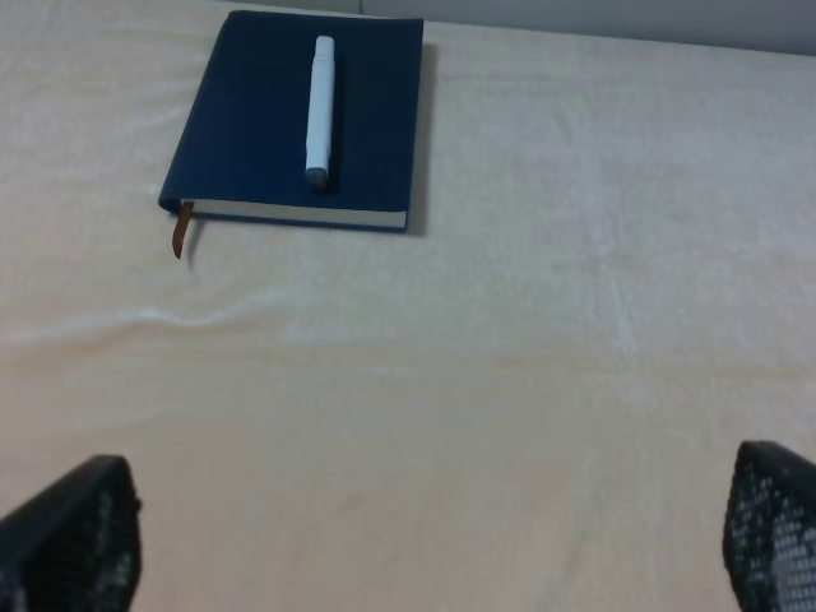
Operator: Which side would I find the navy notebook at <239, 162> on relative to my fingers, left or right?
Robot: Left.
Operator: What is the remaining forward travel for the fingers to reach the navy notebook at <239, 162>?
Robot: 0.403m.
